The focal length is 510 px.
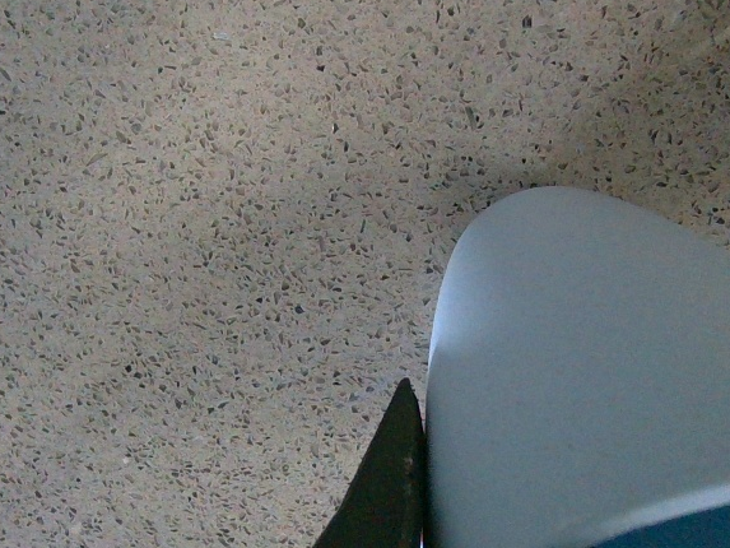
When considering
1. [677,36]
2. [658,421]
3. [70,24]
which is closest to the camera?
[658,421]

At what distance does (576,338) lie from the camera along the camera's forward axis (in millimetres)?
72

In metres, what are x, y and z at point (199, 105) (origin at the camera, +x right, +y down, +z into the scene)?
(-0.052, -0.053, 0.161)

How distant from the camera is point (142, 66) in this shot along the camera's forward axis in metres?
0.16

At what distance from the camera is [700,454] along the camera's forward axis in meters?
0.05

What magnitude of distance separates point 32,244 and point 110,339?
1.64 inches

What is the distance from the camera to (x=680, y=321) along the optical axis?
67 millimetres

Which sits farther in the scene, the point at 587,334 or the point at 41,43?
the point at 41,43

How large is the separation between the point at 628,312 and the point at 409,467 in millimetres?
38

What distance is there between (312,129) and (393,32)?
0.04 m

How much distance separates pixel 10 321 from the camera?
179 mm

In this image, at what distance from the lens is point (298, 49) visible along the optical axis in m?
0.16

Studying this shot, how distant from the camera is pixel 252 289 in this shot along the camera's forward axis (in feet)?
0.55

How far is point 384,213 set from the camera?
159 mm

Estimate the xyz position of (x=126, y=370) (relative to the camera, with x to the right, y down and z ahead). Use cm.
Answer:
(-8.3, 3.4, 17.6)

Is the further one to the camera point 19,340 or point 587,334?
point 19,340

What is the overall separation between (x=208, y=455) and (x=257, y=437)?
20 mm

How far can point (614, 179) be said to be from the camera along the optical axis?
0.15 metres

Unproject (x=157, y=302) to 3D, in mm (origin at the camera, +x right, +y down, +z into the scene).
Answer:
(-70, 10, 171)

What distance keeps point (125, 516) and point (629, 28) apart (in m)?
0.23

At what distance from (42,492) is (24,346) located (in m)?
0.06

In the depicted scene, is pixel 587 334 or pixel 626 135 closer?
pixel 587 334

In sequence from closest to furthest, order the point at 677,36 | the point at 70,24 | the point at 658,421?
the point at 658,421 → the point at 677,36 → the point at 70,24
